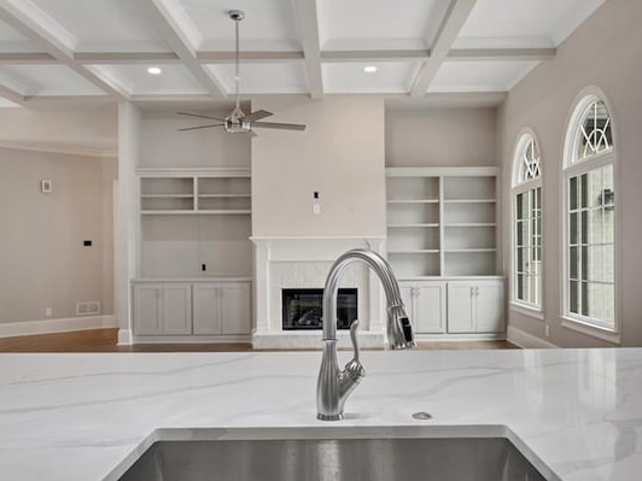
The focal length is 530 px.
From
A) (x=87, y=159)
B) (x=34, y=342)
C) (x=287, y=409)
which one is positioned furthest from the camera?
(x=87, y=159)

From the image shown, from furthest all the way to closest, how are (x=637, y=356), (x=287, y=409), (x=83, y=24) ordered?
(x=83, y=24), (x=637, y=356), (x=287, y=409)

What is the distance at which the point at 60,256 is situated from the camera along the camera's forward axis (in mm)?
7994

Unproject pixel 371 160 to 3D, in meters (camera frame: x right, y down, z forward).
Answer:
(0.63, -1.00, 6.64)

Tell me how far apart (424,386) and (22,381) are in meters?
0.89

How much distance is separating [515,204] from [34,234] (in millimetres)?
6745

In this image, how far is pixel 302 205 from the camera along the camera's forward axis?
6.63 meters

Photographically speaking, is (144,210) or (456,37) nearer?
(456,37)

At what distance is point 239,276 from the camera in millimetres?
7217

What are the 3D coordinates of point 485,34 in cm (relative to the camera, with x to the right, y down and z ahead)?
(155, -195, 496)

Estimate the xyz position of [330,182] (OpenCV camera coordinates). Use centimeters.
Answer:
(12, -73, 663)

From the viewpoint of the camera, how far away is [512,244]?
6578 mm

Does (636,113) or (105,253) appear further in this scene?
(105,253)

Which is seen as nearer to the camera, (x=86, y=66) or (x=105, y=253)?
(x=86, y=66)

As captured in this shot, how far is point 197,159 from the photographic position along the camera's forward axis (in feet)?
23.9

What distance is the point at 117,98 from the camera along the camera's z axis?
21.8ft

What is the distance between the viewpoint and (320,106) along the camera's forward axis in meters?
6.66

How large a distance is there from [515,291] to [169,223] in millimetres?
4661

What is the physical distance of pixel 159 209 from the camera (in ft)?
24.0

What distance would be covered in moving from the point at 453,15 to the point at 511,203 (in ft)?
9.98

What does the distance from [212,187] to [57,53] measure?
105 inches

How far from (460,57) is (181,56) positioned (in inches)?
107

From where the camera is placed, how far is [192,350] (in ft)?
21.1
